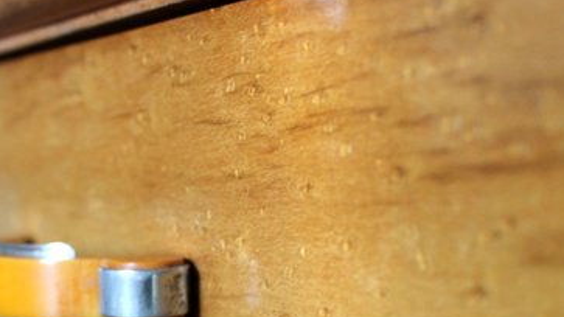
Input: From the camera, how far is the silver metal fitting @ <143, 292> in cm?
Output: Approx. 44.2 cm.
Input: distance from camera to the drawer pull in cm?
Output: Approx. 46.7 cm.
